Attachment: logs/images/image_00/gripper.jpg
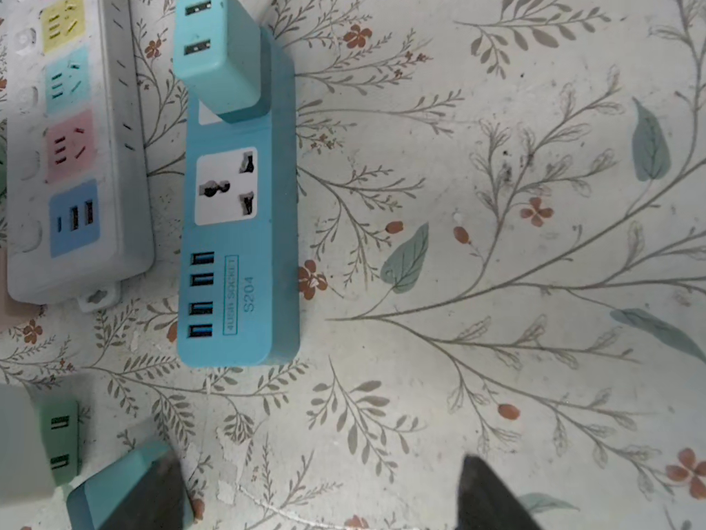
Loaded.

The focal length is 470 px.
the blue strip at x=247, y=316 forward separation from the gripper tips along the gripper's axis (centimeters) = 10
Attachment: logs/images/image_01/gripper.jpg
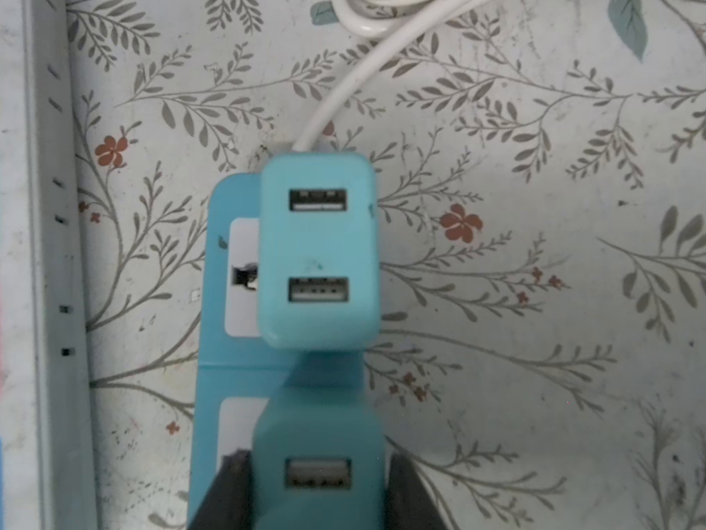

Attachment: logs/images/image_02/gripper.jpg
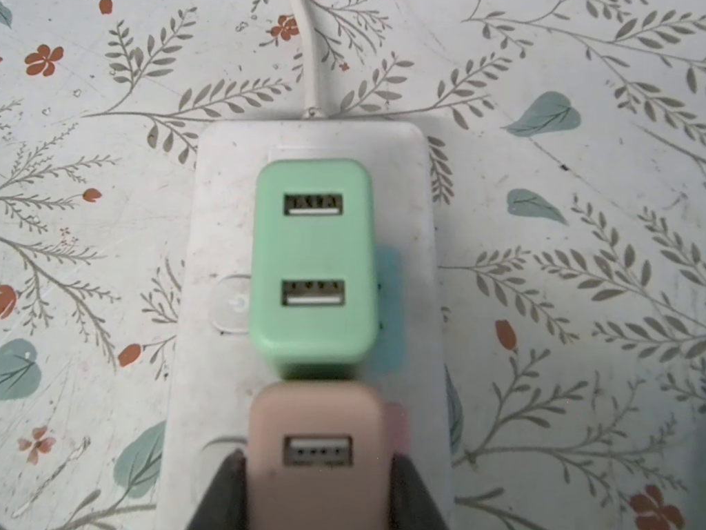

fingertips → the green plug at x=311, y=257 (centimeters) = 4
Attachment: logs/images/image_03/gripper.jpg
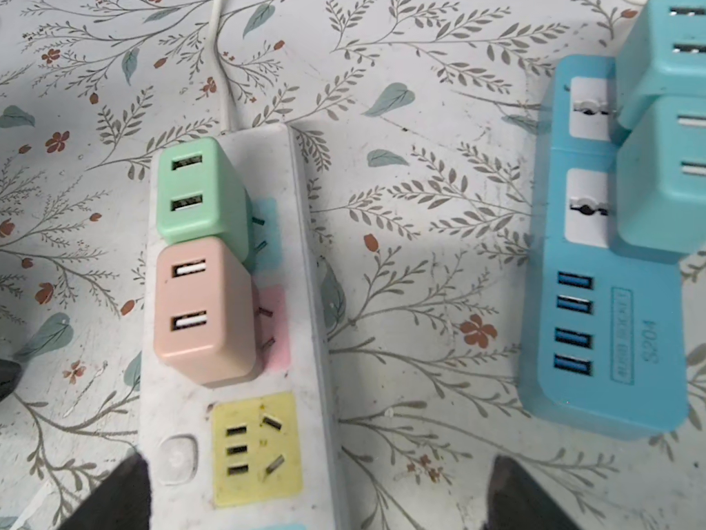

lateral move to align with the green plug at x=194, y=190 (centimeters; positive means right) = -5
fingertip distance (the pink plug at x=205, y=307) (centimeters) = 7
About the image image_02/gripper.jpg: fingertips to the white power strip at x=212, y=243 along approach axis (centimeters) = 6
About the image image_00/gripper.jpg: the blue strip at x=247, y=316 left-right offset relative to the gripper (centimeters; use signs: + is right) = -3
